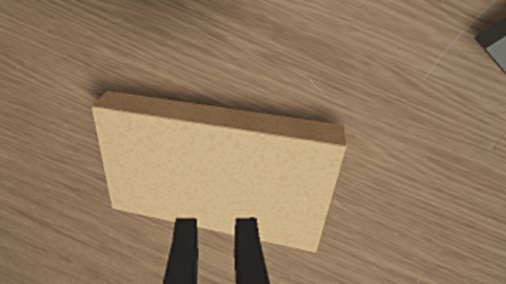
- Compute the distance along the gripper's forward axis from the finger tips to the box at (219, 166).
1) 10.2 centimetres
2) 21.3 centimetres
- 1)
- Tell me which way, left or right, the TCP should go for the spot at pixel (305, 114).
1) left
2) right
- 2)
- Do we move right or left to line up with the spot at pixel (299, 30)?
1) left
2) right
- 2)
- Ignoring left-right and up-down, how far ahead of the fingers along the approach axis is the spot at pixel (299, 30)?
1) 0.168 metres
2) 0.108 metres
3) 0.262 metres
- 2)
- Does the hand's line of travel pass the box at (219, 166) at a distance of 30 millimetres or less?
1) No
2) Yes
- 1)
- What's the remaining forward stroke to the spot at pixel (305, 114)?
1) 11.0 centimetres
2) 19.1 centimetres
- 1)
